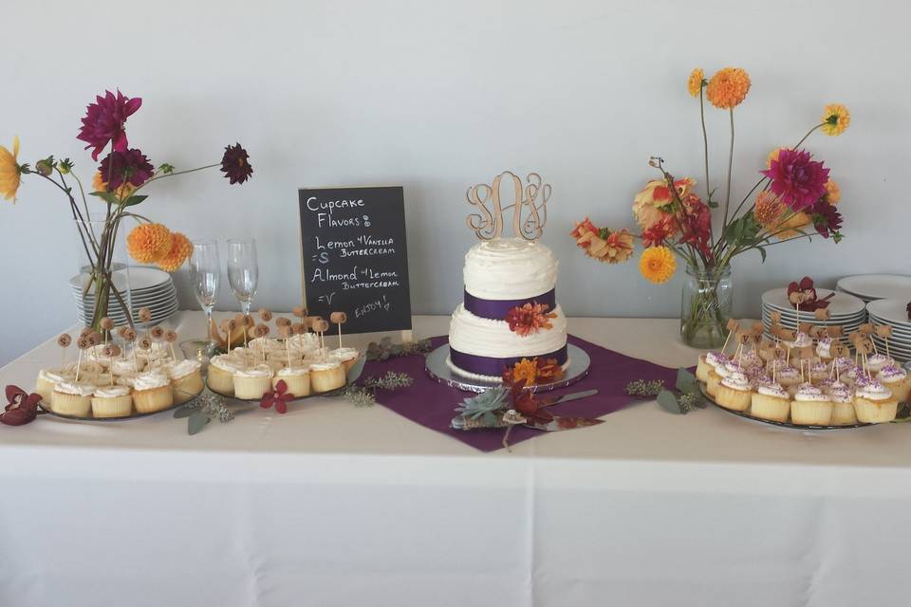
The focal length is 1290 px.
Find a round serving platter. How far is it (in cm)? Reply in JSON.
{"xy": [771, 421], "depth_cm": 224.7}
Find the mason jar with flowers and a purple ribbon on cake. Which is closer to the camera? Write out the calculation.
Mason jar with flowers: at (718, 219), depth ≈ 283.9 cm
Purple ribbon on cake: at (496, 362), depth ≈ 242.2 cm
Comparison: 242.2 < 283.9
Closer: purple ribbon on cake
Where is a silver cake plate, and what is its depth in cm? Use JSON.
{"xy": [478, 385], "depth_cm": 242.1}
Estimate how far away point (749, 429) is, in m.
2.27
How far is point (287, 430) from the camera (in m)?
2.30
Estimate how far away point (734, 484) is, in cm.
215.5
